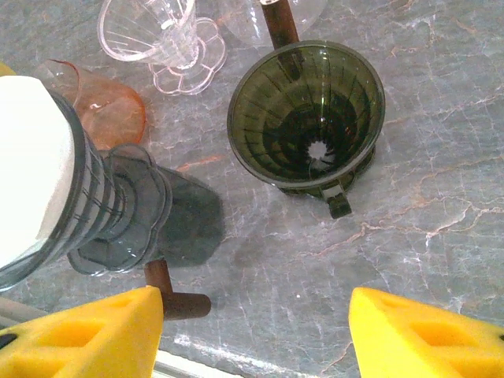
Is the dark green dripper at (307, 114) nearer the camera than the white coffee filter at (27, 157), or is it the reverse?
Comparing the dark green dripper at (307, 114) with the white coffee filter at (27, 157), the nearer to the camera is the white coffee filter.

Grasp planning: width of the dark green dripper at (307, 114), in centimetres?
The dark green dripper at (307, 114) measures 10.6cm across.

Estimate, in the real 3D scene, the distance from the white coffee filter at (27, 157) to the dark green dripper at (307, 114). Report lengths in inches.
The estimated distance from the dark green dripper at (307, 114) to the white coffee filter at (27, 157) is 7.8in.

